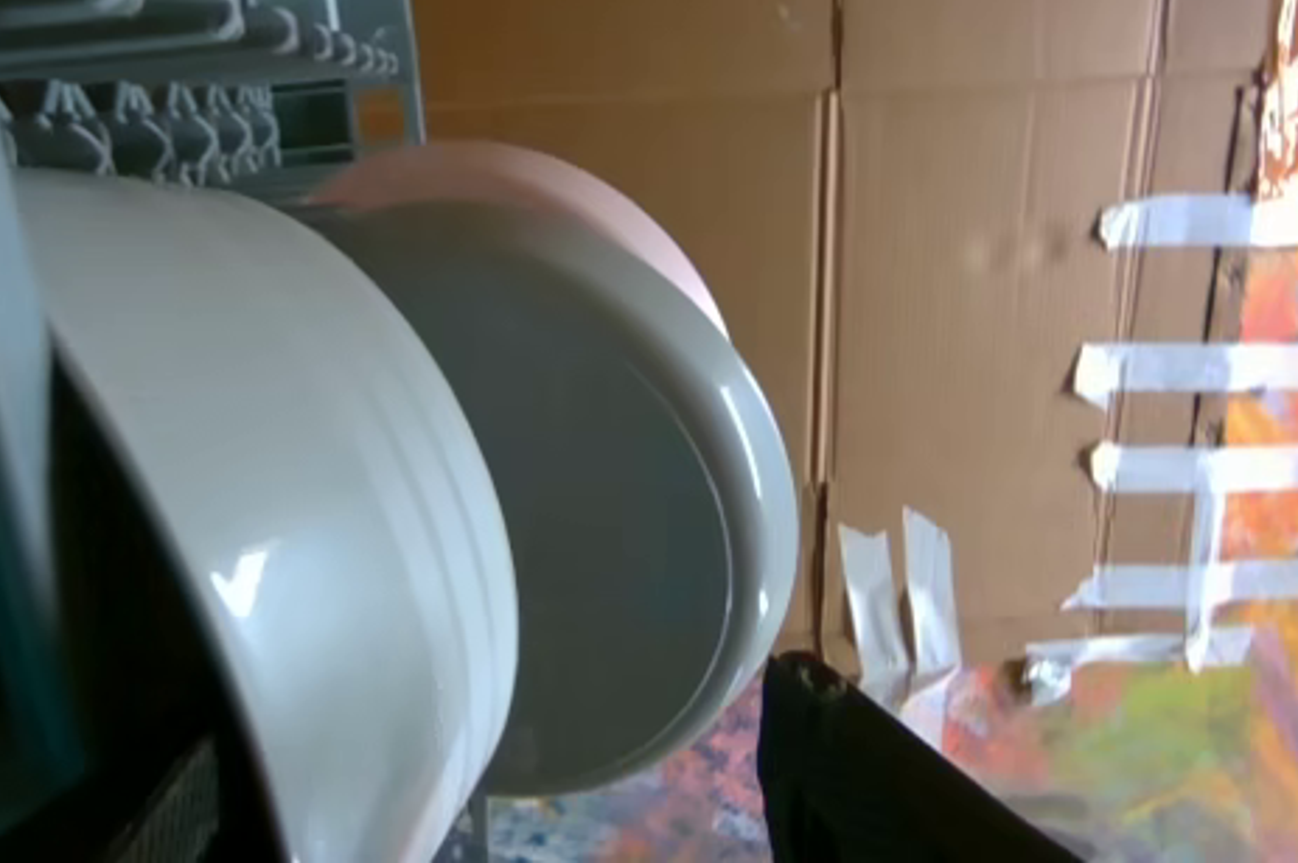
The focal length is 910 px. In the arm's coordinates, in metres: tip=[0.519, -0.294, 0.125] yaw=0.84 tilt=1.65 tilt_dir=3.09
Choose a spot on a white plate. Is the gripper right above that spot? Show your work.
White plate: at (609, 399)
Where the gripper would land: (431, 695)
Gap right in the image ≈ -0.049 m (measured parallel to the ground, though from here the point appears right of the landing spot)
Gap up in the image ≈ 0.113 m
Image right, in the arm's axes = (cos(yaw), sin(yaw)) = (cos(0.84), sin(0.84)) = (0.667, 0.745)
Image up, in the arm's axes = (-sin(yaw), cos(yaw)) = (-0.745, 0.667)
Move = gap right × image right + gap up × image up = -0.049 × (0.667, 0.745) + 0.113 × (-0.745, 0.667) = (-0.117, 0.039) m
New position = tip + move = (0.519, -0.294) + (-0.117, 0.039) = (0.402, -0.255) m
Distance to move = √((-0.117)² + 0.039²) = 0.123 m
Lined up (within 0.02 m)? 0.123 ≥ 0.02, so no
